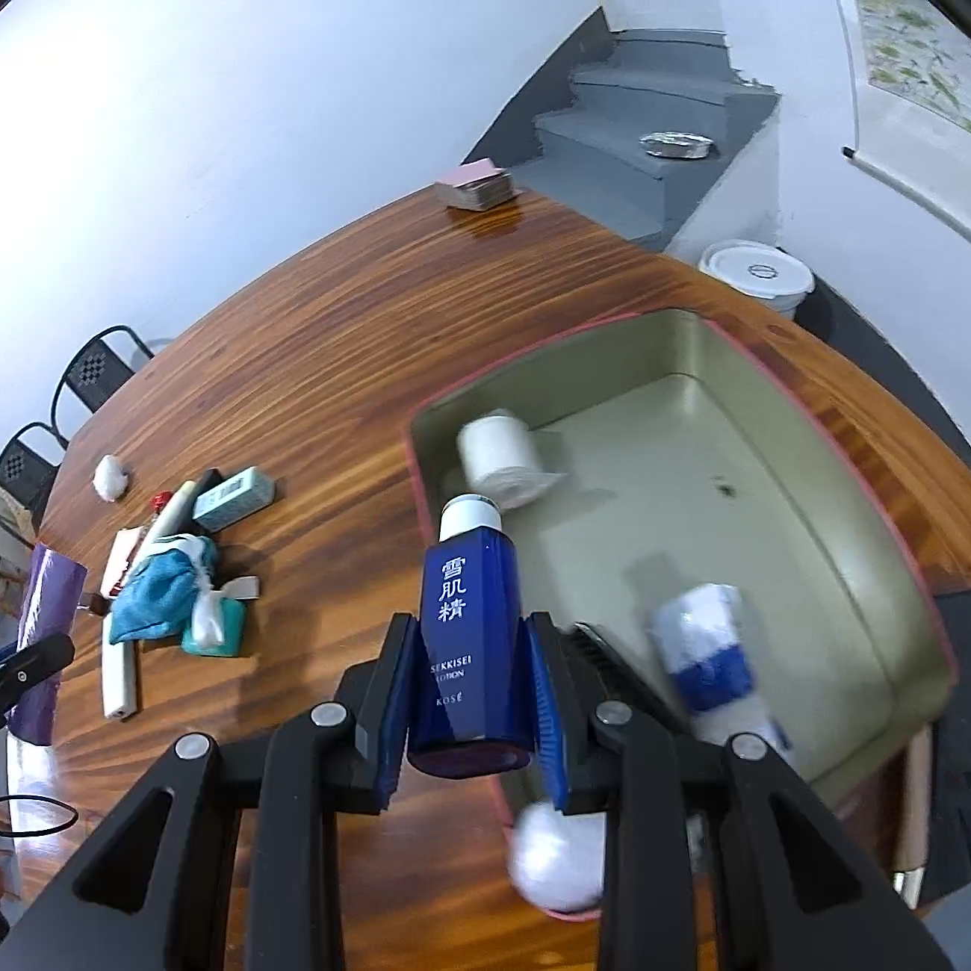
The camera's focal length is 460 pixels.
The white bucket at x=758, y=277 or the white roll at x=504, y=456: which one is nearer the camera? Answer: Closer: the white roll
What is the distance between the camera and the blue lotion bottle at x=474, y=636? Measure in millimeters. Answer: Its depth is about 105 mm.
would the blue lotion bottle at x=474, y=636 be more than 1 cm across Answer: Yes
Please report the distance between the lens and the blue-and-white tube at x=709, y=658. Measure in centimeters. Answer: It's roughly 15.3 cm from the lens.
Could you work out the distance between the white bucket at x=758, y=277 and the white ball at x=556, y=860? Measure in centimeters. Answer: Roughly 125.9 cm.
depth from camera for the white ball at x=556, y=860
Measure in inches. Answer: I'd say 4.1 in.
